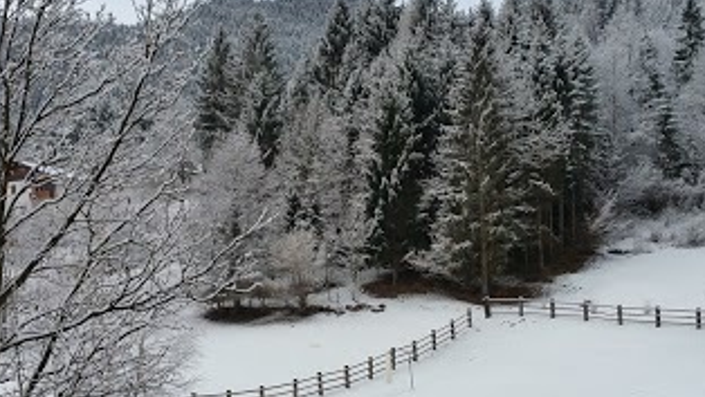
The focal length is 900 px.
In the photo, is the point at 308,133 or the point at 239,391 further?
the point at 308,133

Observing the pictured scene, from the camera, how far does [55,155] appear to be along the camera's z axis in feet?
26.9

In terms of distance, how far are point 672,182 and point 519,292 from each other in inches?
692

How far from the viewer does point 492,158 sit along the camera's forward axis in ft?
173

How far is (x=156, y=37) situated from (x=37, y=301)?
8.98ft

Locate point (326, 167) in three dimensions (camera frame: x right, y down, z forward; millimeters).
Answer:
(-1693, -2067, 60402)

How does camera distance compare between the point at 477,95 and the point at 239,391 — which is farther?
the point at 477,95

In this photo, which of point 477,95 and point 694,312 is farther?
point 477,95

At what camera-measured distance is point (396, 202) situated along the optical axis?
2198 inches

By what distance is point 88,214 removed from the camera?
8.09m

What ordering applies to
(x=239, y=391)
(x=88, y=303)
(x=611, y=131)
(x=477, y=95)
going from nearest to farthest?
(x=88, y=303), (x=239, y=391), (x=477, y=95), (x=611, y=131)

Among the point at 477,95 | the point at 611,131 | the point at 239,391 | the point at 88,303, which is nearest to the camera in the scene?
the point at 88,303

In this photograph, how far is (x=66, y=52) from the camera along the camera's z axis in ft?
26.8

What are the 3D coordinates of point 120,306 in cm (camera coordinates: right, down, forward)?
(-205, 95, 799)

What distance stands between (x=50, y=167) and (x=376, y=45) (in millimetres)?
70452

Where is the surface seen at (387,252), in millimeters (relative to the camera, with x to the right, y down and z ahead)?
(2174, 3351, 55672)

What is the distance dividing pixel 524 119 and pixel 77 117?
54141 millimetres

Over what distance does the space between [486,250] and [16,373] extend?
144 feet

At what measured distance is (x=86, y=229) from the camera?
8.30 meters

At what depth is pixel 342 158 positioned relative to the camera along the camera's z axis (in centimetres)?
6065

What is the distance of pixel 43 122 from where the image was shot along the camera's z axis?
7.95 meters

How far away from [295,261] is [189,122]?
43.6m

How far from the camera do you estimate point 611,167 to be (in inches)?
2622
